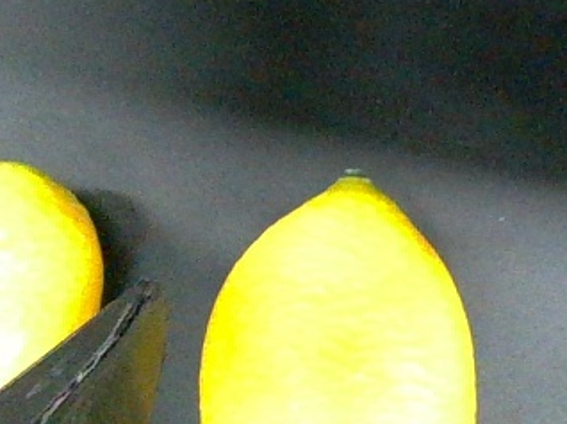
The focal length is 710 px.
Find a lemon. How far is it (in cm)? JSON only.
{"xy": [341, 398], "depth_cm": 14.8}
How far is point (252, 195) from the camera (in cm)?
21.2
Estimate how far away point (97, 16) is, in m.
0.22
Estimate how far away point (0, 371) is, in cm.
16.2
